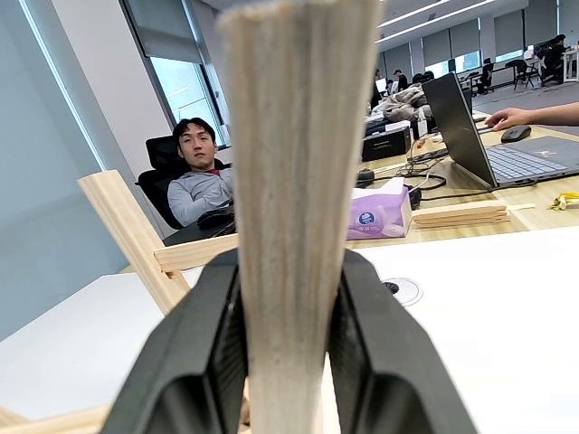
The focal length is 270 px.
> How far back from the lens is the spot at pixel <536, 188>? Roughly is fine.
Depth: 45 centimeters.
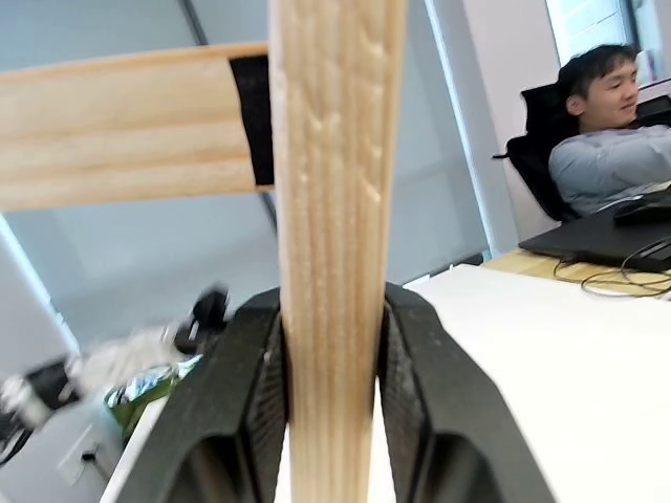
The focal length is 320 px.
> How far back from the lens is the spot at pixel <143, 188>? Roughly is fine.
Depth: 8 centimeters.
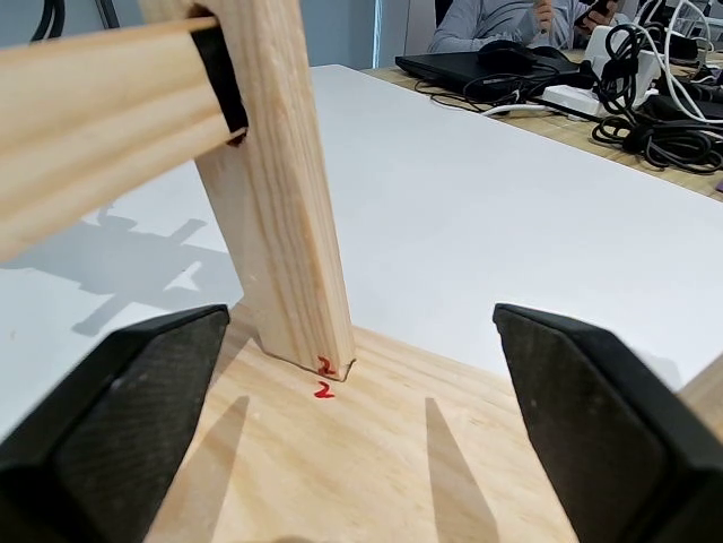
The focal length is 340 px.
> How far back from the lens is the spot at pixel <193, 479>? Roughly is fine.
Depth: 12 centimeters.
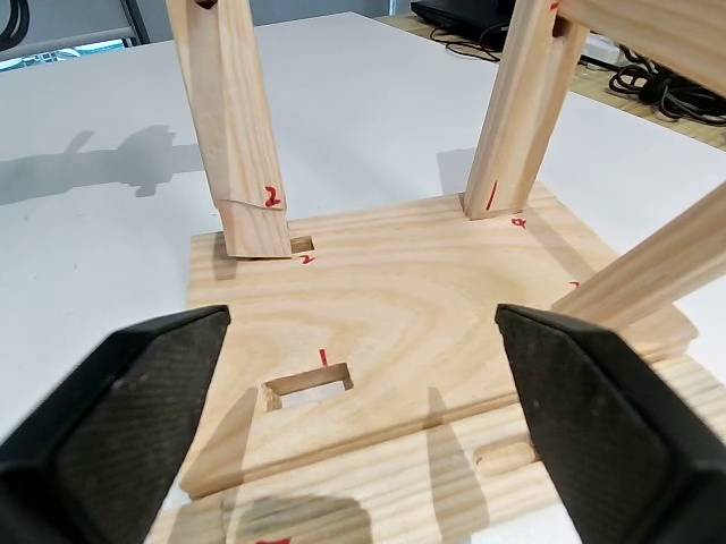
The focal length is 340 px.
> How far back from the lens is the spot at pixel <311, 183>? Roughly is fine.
Depth: 28 centimeters.
